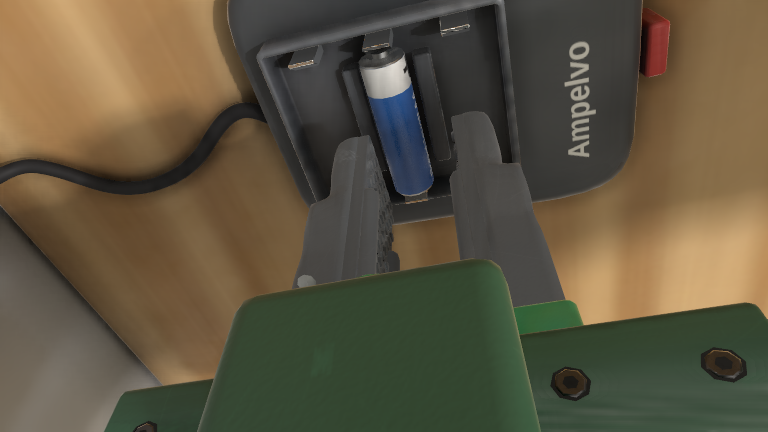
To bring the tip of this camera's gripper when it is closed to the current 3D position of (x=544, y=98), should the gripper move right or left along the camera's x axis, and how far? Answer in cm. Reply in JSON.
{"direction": "right", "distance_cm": 4.3}

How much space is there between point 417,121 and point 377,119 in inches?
0.51

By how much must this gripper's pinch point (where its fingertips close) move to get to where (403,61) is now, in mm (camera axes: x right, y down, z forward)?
(-5, -30, -4)

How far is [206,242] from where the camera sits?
0.256 m

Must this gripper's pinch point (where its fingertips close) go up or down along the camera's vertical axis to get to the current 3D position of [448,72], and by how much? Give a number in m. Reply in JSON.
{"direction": "up", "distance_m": 0.031}

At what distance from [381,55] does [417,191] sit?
0.048 metres

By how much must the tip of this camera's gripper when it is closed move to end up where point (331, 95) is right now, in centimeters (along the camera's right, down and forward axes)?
(-2.9, -2.5, 1.9)

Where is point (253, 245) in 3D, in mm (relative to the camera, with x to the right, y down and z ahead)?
(-65, 15, 256)

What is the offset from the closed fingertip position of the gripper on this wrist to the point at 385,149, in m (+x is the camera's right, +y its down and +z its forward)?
(-0.010, -0.006, 0.015)

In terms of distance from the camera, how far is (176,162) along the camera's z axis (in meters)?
0.226

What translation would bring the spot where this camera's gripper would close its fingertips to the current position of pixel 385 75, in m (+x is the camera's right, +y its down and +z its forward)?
(-0.010, -0.026, -0.005)

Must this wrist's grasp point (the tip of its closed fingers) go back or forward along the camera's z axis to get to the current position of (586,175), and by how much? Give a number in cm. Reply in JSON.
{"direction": "forward", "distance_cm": 3.6}

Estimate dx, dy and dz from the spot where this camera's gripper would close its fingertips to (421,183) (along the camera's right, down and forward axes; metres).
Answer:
(0.002, 0.005, 0.020)

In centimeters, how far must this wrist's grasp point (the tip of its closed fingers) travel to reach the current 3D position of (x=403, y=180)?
2.0

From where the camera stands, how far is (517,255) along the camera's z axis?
9.7 centimetres

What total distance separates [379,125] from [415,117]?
0.012 m

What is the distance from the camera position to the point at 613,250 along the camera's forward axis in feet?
0.806

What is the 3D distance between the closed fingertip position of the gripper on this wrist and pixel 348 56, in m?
0.043

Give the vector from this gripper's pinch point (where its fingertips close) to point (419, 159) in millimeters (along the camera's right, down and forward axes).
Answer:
(1, -3, 15)

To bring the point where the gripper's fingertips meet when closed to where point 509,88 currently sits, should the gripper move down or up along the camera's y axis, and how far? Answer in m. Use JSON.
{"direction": "up", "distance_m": 0.024}
